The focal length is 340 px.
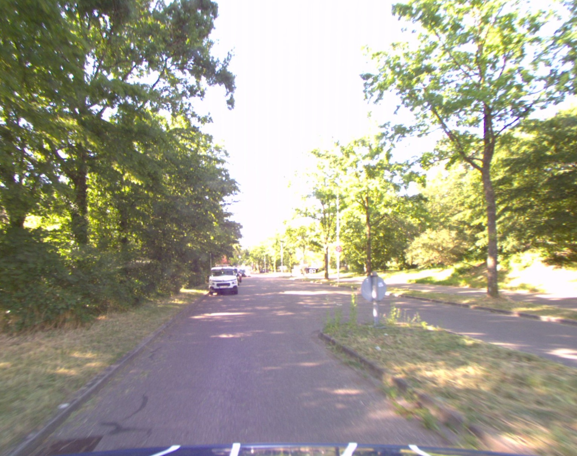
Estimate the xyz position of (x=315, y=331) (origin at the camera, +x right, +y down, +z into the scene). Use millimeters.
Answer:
(598, 2659, 8738)

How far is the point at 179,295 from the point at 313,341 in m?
13.1

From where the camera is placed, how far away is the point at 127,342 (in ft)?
22.7

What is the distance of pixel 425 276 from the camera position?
3256 centimetres

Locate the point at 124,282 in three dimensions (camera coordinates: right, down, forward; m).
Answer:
(-5.59, 1.82, 10.70)

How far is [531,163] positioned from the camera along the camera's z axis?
1578 cm

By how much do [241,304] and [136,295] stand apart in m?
4.90

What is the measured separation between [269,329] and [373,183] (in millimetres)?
17232

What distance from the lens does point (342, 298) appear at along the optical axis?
1839 centimetres

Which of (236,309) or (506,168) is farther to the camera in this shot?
(506,168)

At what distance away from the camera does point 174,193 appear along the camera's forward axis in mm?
14091

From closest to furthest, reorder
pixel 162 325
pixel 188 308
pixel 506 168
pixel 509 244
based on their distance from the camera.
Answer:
pixel 162 325, pixel 188 308, pixel 506 168, pixel 509 244

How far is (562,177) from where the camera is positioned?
51.2 feet

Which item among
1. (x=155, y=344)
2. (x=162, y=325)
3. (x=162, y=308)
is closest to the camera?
(x=155, y=344)

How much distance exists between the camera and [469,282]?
23.9 m

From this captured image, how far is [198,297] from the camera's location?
17980 millimetres

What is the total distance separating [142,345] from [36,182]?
12.8 feet

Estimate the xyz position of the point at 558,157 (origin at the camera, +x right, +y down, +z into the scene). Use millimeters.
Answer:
(9856, -2474, 15111)

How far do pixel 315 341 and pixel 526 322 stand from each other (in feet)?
24.1

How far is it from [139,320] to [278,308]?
18.7 feet

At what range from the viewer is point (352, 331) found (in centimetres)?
771

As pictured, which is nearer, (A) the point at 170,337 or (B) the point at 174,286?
(A) the point at 170,337
